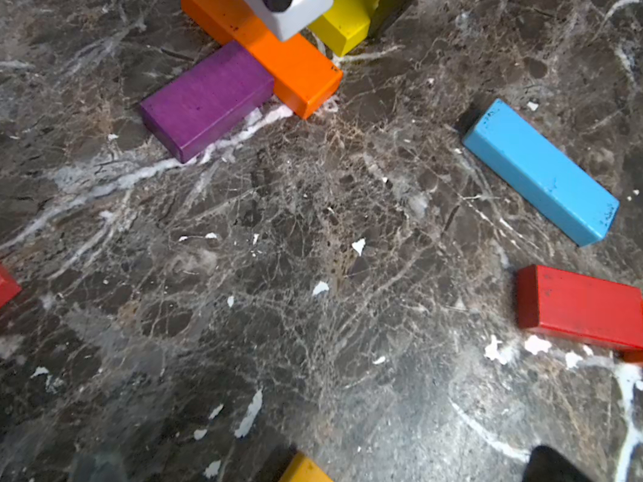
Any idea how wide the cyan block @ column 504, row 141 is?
3.2 centimeters

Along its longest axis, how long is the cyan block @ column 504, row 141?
8.7 centimeters

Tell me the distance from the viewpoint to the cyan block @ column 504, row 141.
22.0 centimeters

